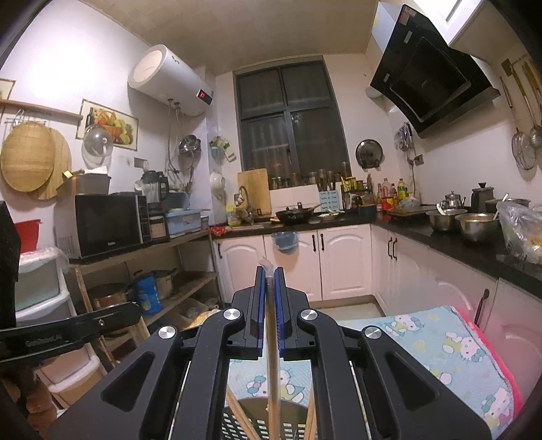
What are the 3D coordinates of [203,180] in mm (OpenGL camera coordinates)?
(-632, 412, -1919)

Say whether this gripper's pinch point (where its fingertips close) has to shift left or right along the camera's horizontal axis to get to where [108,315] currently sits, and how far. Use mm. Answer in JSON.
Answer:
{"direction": "left", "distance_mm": 117}

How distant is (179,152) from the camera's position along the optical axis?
71.09 inches

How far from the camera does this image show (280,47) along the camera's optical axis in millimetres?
1784

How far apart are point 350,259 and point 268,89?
2.11 metres

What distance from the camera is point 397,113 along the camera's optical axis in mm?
1551

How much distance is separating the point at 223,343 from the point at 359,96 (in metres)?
2.48

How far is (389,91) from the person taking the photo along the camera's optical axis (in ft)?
3.60

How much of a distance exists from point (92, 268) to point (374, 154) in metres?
2.30

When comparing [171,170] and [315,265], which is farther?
[171,170]

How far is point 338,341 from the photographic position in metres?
0.06

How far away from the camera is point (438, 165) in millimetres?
1085

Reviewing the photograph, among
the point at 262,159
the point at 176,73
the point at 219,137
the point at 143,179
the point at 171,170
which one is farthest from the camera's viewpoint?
the point at 262,159

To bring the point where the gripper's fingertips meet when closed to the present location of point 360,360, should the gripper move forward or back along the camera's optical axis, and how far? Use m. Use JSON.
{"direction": "back", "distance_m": 0.067}

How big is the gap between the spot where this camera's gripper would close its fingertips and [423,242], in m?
0.79

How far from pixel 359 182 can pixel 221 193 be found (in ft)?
4.56

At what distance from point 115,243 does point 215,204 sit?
4.194 feet

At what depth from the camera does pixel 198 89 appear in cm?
151.9

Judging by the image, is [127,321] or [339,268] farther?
[339,268]

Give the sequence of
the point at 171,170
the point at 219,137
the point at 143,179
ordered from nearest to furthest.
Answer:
the point at 143,179, the point at 171,170, the point at 219,137

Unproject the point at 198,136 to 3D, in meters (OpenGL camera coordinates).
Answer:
(-0.710, 0.865, -1.890)

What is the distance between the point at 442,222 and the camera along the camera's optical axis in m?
0.56

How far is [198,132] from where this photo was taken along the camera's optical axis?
1887 millimetres

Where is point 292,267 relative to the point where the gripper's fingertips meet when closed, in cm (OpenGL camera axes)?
(17.8, -30.4, -143.8)

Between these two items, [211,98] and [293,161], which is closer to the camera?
[211,98]

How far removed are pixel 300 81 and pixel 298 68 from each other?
8.81 inches

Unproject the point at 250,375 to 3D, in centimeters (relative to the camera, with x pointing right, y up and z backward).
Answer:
(-3.9, -31.8, -34.8)
